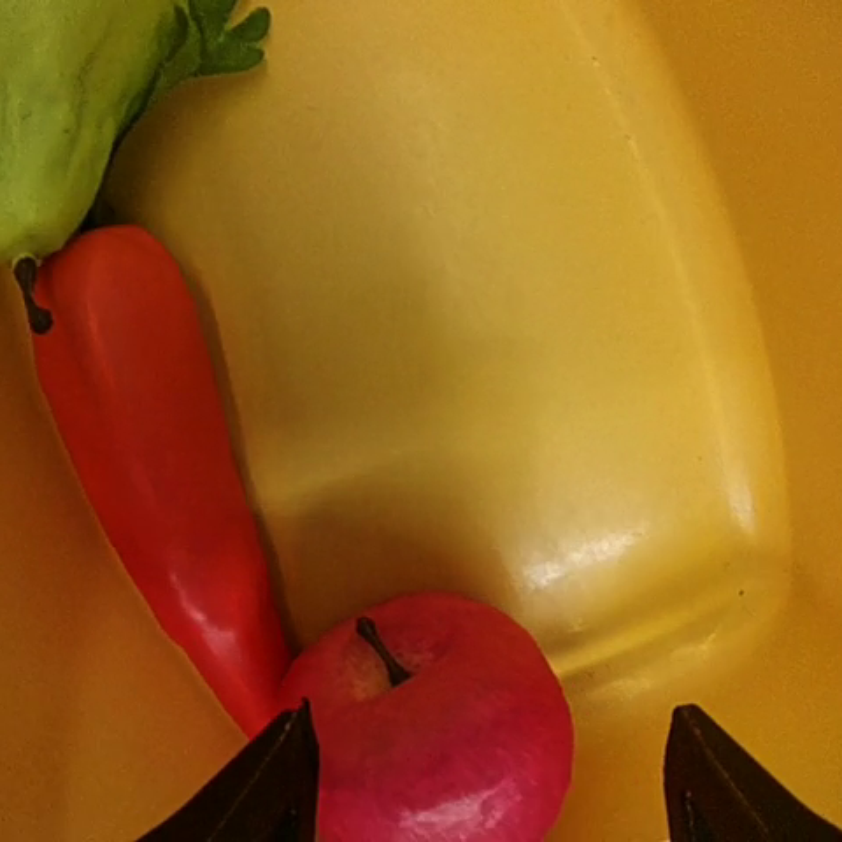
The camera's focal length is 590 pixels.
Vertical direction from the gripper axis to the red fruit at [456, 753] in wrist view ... down
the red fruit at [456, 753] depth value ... 10.7 centimetres
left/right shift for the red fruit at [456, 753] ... left: 0.7 centimetres
